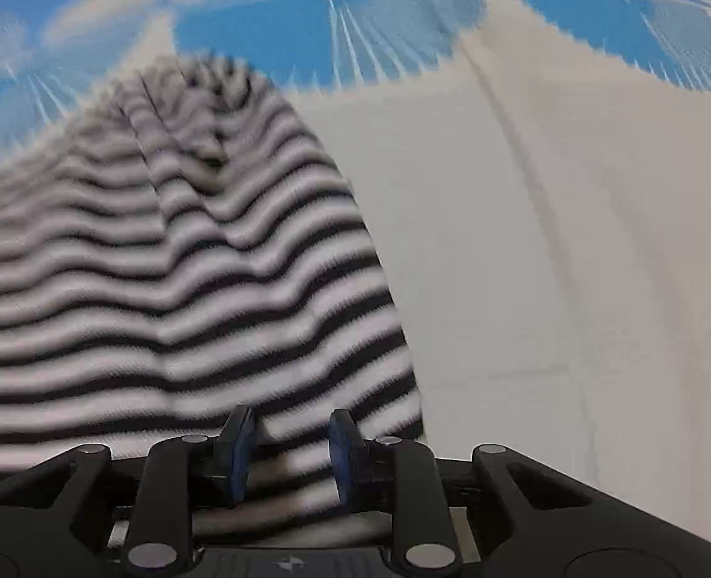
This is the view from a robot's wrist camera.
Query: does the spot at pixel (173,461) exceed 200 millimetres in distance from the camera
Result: No
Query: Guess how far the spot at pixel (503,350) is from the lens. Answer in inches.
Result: I'd say 8 inches.
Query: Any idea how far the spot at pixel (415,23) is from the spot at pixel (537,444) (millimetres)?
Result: Looks like 292 millimetres.
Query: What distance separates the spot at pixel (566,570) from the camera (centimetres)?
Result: I'd say 5 centimetres.
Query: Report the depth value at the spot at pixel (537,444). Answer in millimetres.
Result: Approximately 180 millimetres.
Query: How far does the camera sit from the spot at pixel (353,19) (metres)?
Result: That's 0.32 metres.
